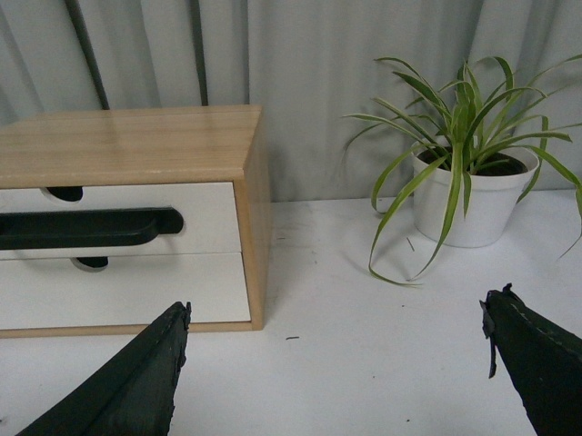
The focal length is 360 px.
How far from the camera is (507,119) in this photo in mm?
572

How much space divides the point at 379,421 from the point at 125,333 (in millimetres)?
307

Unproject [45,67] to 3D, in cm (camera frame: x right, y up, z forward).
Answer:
(-36.2, 22.8, 52.8)

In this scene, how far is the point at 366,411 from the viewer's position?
1.135 ft

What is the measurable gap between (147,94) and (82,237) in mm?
317

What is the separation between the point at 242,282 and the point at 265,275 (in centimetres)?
8.1

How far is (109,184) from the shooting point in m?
0.333

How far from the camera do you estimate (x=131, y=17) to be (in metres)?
0.498

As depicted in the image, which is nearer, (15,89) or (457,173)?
(457,173)

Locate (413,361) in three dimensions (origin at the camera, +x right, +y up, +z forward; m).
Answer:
(0.132, -0.152, 0.390)

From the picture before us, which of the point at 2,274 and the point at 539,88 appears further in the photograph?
the point at 539,88

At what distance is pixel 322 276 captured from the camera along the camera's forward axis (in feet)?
1.705

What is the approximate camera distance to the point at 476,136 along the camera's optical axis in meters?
0.543

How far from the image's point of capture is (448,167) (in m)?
0.521

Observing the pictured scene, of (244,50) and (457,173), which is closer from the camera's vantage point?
(457,173)

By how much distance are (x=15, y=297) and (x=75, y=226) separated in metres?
0.148

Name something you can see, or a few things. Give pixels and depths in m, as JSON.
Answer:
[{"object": "handle", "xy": [86, 228], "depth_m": 0.336}]

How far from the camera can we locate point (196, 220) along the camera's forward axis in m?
0.349
